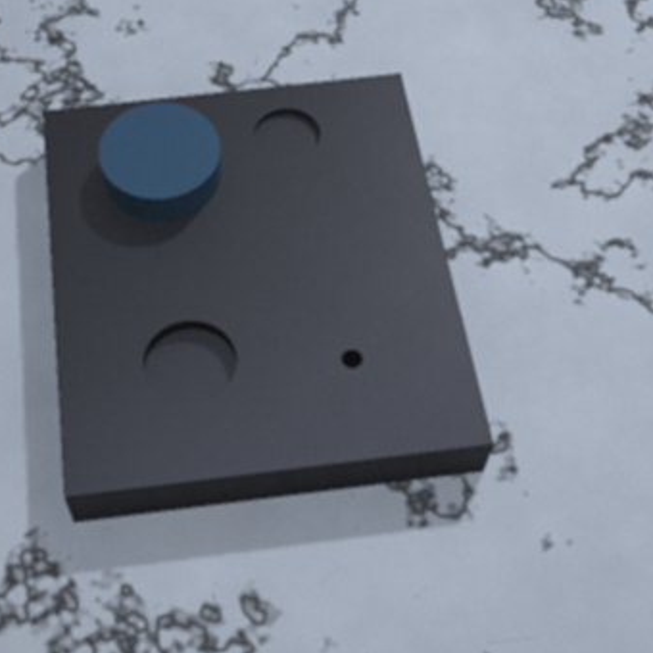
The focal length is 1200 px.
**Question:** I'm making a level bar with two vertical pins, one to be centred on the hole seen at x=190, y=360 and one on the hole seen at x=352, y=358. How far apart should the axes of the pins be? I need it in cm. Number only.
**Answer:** 6.4

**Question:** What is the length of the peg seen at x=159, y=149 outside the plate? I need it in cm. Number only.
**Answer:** 1.6

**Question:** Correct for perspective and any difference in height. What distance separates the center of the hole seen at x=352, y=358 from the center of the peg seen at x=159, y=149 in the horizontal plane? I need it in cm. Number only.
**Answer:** 12.2

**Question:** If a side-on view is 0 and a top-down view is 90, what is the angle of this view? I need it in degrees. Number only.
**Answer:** 59

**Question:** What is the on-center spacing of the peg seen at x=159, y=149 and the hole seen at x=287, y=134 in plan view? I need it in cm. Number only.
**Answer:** 5.9

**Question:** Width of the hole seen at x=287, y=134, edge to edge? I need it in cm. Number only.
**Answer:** 3.0

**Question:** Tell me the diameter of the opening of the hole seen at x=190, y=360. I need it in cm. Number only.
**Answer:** 3.8

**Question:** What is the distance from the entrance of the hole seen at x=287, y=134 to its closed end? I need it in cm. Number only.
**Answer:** 0.3

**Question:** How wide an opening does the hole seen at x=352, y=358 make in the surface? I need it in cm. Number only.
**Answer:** 0.9

